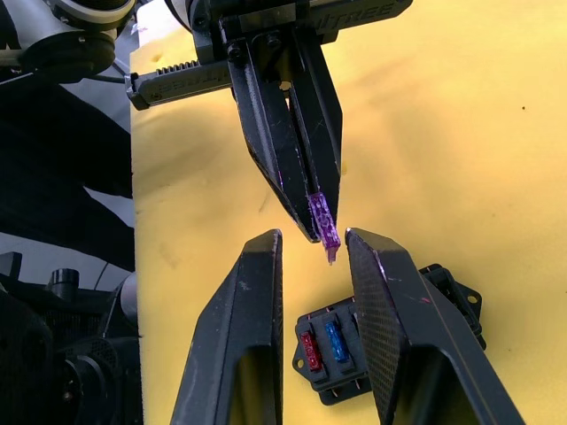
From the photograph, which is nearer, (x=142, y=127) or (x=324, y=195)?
(x=324, y=195)

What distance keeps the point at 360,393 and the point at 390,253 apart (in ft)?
0.46

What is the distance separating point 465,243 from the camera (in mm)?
208

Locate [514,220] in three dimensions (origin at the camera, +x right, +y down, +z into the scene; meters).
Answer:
(0.139, 0.006, 0.205)

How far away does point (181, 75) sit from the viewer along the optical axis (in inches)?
5.38

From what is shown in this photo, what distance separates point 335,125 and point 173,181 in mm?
228

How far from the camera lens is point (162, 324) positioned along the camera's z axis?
25.2cm

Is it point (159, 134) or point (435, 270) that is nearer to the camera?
point (435, 270)

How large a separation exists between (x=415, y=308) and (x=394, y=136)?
0.21 meters

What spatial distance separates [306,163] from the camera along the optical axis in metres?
0.11

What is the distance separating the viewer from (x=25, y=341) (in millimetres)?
250

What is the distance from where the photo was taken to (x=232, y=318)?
0.07 m

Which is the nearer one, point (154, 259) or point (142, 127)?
point (154, 259)

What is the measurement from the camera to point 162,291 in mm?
264

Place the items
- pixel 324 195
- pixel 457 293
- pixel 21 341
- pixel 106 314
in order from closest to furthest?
pixel 324 195, pixel 457 293, pixel 21 341, pixel 106 314

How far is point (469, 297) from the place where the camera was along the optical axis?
187 millimetres

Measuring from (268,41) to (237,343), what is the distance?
0.10m

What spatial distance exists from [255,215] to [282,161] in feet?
0.52

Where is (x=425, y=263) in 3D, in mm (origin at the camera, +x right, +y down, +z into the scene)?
(88, 32, 211)

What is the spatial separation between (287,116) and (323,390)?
0.14 metres

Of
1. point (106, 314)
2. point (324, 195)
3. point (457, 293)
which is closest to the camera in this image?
point (324, 195)

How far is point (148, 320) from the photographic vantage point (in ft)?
0.85

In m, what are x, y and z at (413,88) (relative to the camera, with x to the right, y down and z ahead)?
(0.104, -0.097, 0.271)
